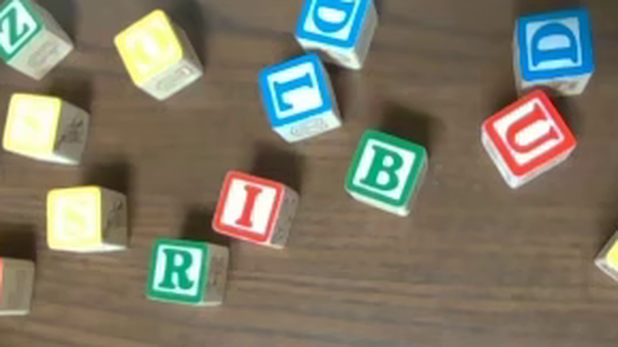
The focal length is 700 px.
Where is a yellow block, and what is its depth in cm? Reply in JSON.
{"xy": [146, 41], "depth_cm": 35.1}
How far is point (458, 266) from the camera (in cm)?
33.5
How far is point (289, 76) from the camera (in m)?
0.331
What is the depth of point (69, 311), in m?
0.382
